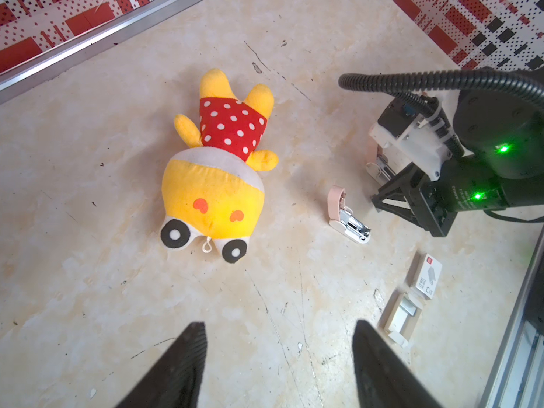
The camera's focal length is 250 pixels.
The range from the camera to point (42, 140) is 12.3 inches.
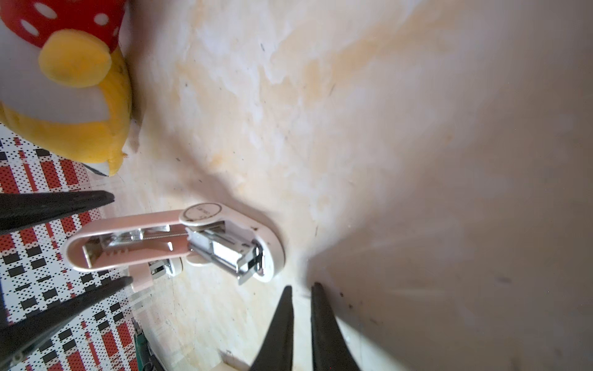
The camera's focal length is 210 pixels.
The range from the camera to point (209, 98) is 4.6 inches.
